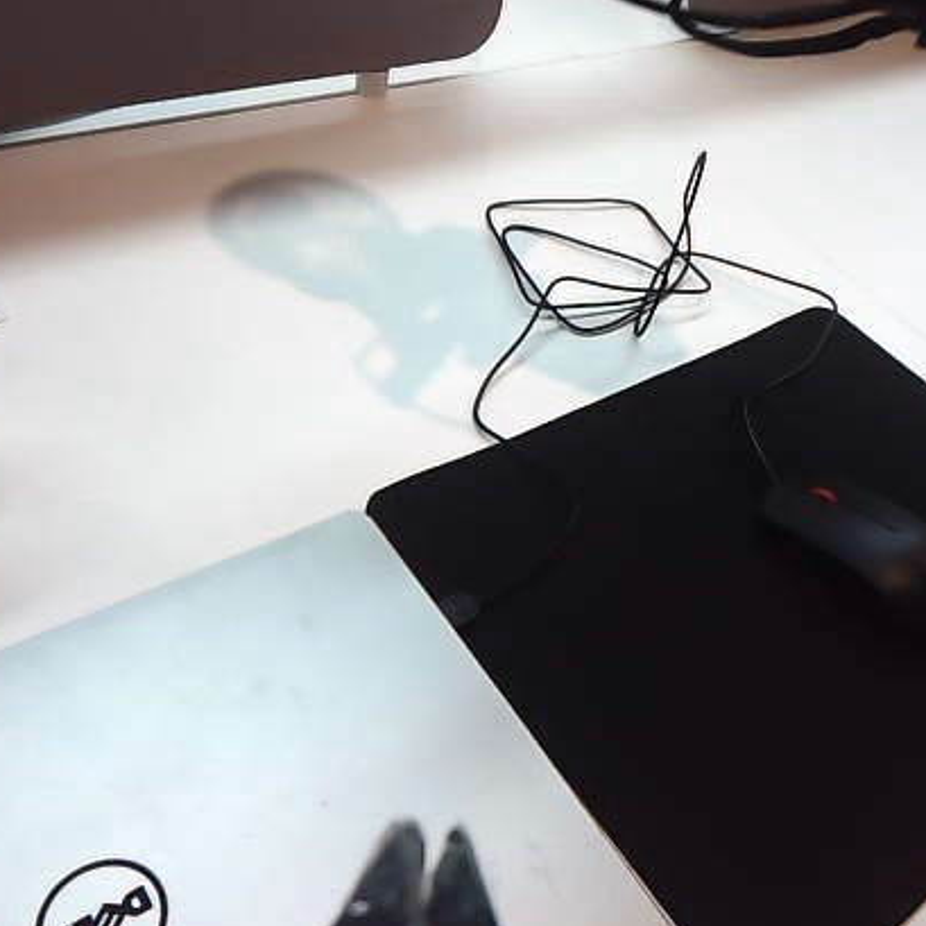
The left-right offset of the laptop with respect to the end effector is 129 mm to the left.
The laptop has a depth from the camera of 367 mm.
